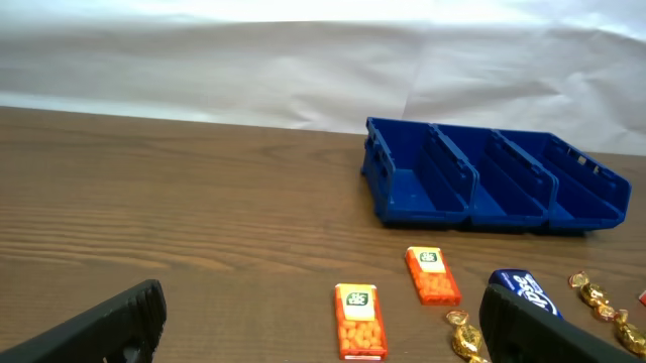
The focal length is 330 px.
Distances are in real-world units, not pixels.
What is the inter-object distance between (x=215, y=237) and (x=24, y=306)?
6.39 inches

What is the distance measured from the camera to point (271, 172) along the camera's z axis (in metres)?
0.481

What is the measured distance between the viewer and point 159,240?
1.121 feet

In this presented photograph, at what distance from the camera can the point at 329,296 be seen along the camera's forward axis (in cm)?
30.5

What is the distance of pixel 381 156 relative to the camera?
40.2 cm

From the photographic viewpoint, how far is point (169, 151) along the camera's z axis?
1.631 feet

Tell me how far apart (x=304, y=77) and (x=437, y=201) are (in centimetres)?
30.2

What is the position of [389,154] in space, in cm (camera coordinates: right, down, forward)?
(8.5, -3.2, 38.1)

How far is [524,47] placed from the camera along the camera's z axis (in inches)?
21.49

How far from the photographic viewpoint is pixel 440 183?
0.427 metres

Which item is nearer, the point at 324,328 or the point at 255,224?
the point at 324,328

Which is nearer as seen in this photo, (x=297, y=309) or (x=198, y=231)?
(x=297, y=309)

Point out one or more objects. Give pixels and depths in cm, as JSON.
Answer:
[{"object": "tray", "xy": [405, 211], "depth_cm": 37.8}, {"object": "orange pack", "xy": [360, 322], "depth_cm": 27.2}]

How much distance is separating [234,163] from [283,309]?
262mm

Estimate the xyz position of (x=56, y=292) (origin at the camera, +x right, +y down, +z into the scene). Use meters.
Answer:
(-0.222, 0.095, 0.277)

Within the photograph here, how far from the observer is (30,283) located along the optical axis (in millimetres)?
282

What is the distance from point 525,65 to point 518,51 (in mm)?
30

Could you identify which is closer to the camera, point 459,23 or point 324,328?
point 324,328
